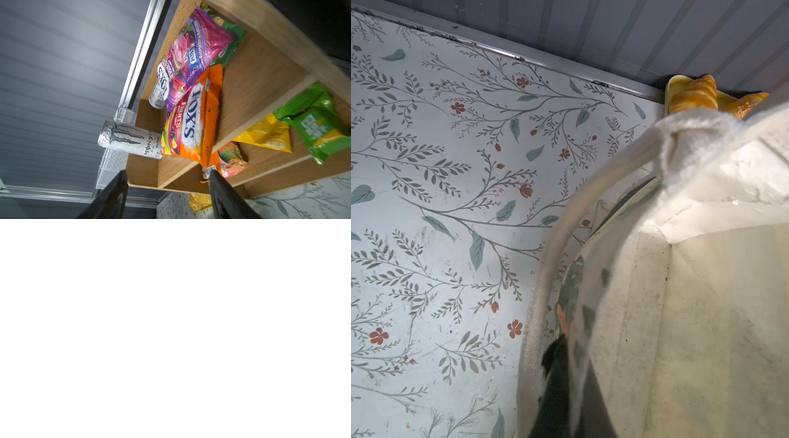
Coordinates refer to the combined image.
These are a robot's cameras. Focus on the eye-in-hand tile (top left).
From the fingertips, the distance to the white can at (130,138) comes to 18 centimeters.
